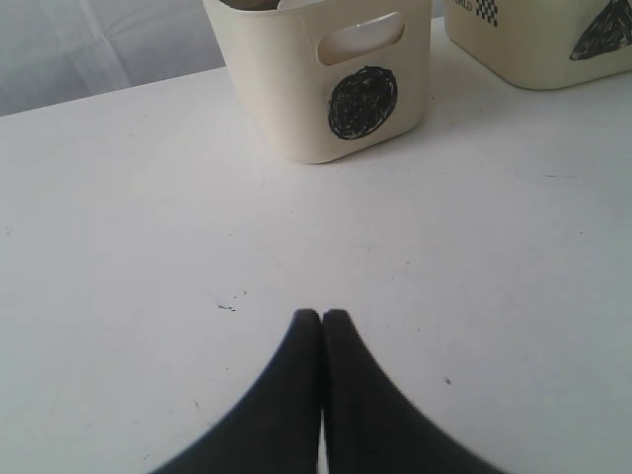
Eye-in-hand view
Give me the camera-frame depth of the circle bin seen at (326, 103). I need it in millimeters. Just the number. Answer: 407
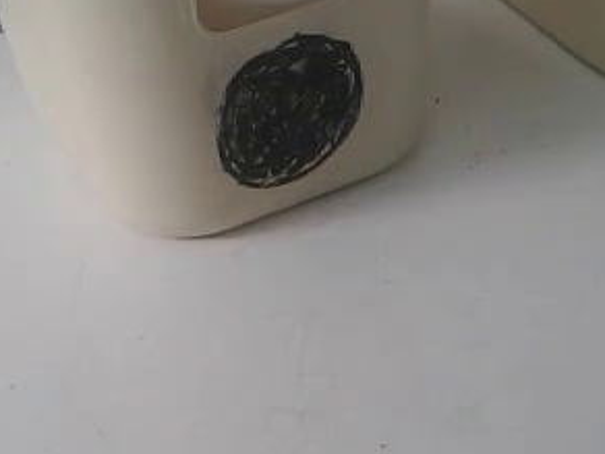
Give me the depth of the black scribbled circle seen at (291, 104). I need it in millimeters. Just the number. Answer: 419
